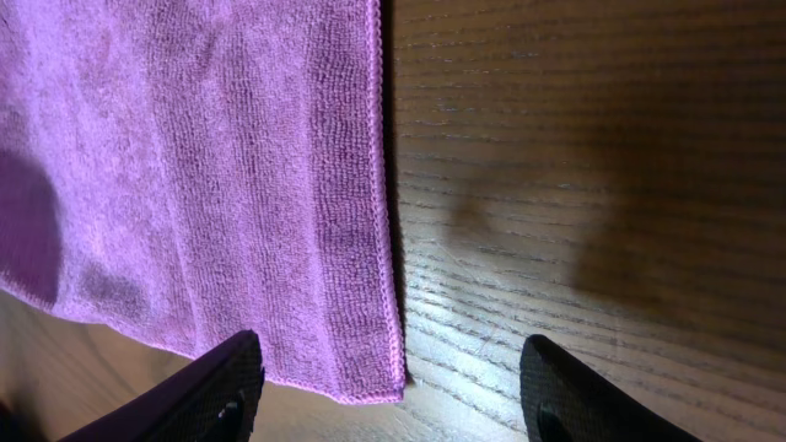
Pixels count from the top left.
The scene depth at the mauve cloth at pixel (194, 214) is 7 inches.
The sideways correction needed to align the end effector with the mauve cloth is 4 inches to the left.
